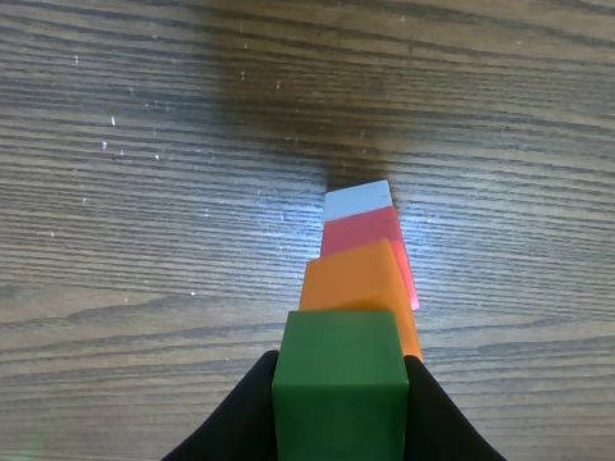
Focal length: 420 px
The along-axis distance from the fingertips to the stacked orange cube at 352,284 works out to 1.6cm.
Distance from the claw tips to the green cube at 336,352 is estimated at 1.5cm.
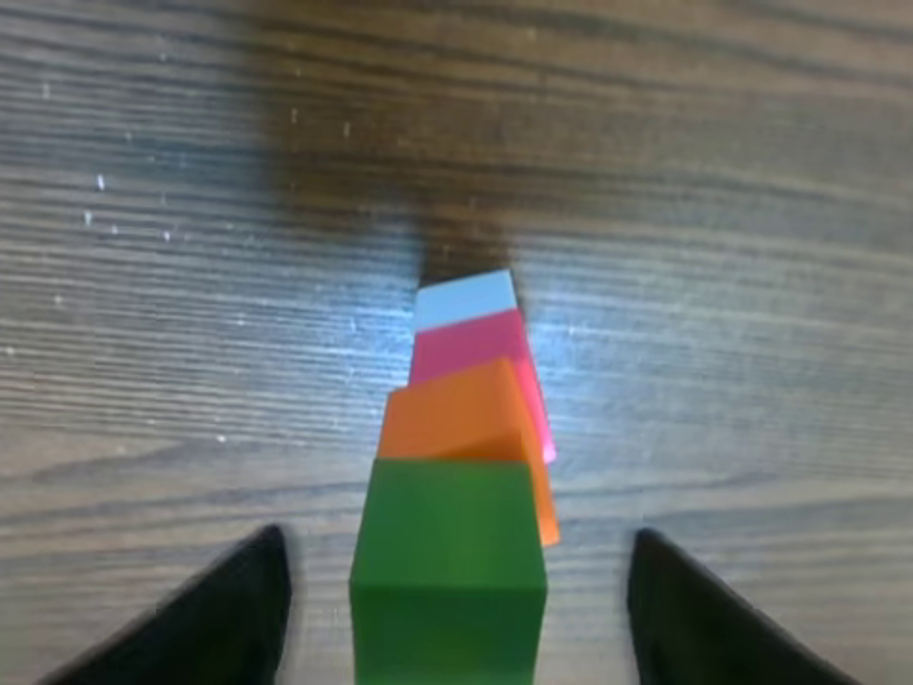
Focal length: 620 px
The along-axis distance from the fingertips to the orange cube at 457,423 works out to 1.7cm.
Distance from the claw tips to the green cube at 446,560 is estimated at 1.8cm.
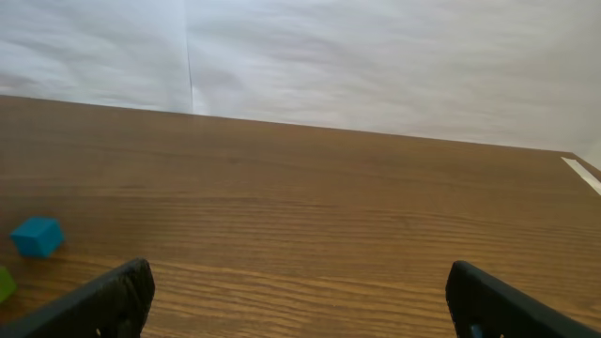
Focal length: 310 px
The along-axis distance from the fingertips to the blue cube at 38,236 works out to 14.9cm.
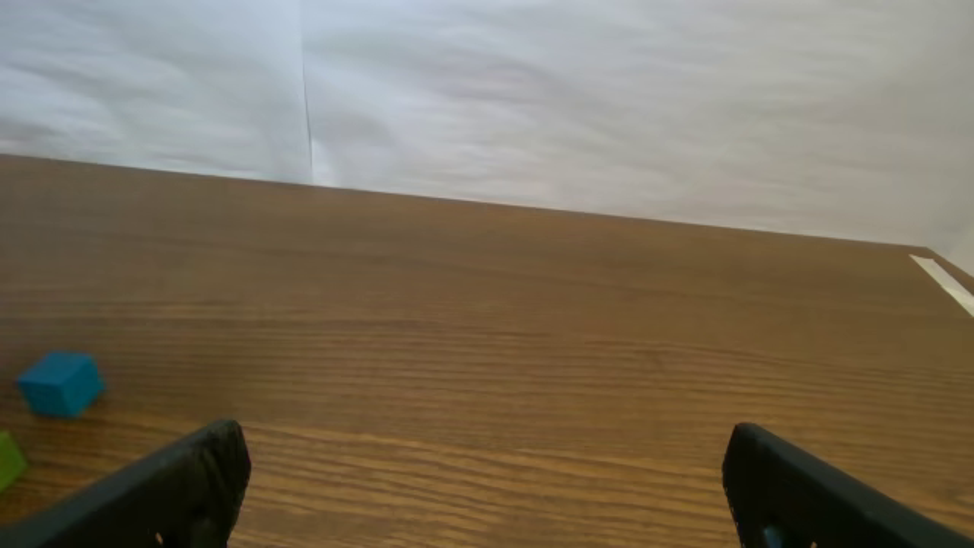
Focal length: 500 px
The along-axis distance from the fingertips to the blue cube at 61,382 works out to 14.9cm.
